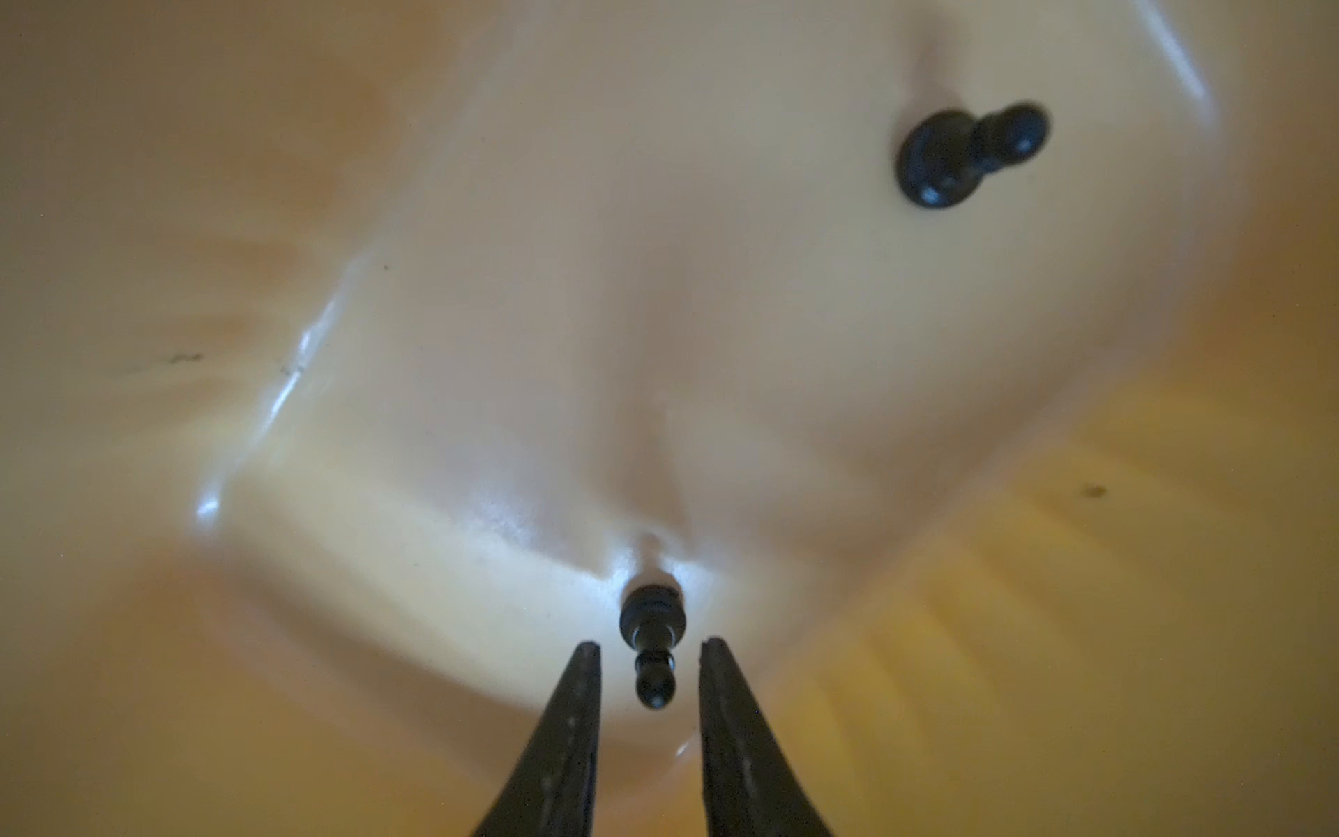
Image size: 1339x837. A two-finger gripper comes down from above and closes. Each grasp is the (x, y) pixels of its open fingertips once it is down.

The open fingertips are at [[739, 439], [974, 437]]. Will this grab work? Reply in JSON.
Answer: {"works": false, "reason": "misses"}

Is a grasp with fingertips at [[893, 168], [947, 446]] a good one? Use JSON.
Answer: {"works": false, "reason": "slips"}

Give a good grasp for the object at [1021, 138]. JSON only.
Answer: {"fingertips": [[824, 168], [1100, 137]]}

